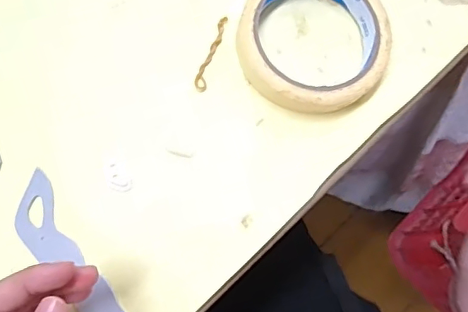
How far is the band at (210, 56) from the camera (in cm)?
34.5
